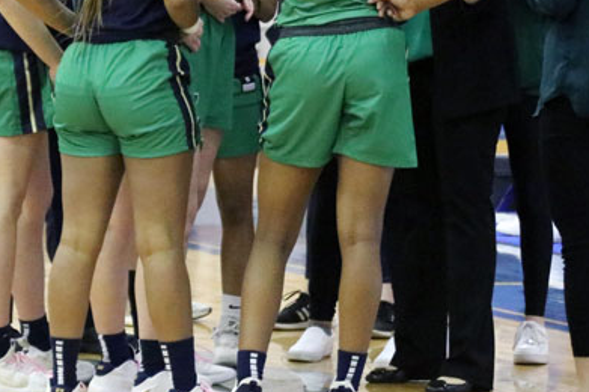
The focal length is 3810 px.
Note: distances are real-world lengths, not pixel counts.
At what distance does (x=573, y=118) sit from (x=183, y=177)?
100 cm

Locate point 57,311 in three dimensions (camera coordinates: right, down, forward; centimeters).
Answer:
(-55, 27, 891)

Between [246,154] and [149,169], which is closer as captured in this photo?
[149,169]

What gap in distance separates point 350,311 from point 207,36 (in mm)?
1340

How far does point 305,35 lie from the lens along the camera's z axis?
8.77 metres

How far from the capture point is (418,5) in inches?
344

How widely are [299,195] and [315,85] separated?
34cm

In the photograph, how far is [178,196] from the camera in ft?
28.9

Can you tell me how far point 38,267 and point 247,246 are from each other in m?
0.91

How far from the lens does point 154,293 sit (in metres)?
8.81

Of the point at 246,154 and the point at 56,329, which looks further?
the point at 246,154

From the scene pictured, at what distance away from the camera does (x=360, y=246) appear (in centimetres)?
883

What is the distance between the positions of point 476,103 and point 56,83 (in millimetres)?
1405

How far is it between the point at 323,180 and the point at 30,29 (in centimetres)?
253

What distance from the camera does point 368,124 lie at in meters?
8.70

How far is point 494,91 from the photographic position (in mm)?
9744

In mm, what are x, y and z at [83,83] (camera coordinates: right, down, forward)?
(-478, -254, 8639)

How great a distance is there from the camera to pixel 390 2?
869 centimetres

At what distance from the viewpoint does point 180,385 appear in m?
9.02

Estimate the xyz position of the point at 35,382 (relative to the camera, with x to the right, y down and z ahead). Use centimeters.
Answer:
(-66, 47, 973)
